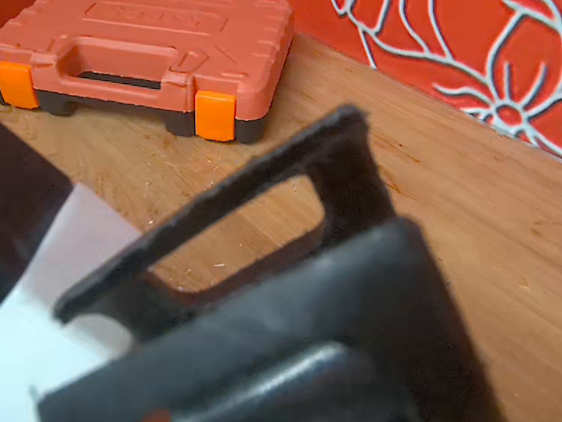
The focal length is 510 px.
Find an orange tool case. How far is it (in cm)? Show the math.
Pixel: (136, 60)
Endpoints: (0, 28), (280, 75)
Apparent size = sqrt((280 - 0)^2 + (75 - 28)^2) = 284 px
Actual size: about 27.2 cm
Distance = focal length * actual size / apparent size = 510 * 27.2 / 284 = 48.8 cm
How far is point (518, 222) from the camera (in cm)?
38.9
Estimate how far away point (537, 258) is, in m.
0.363
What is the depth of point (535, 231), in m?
0.382
